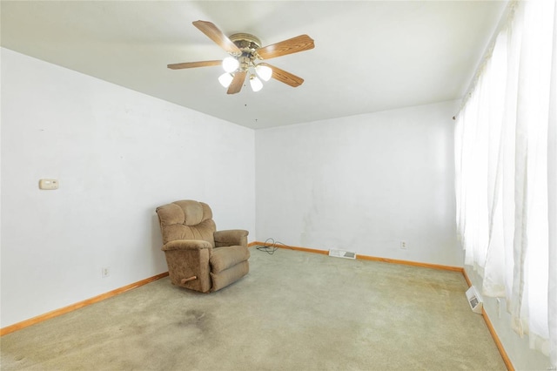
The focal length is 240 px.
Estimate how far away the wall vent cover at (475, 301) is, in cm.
246.6
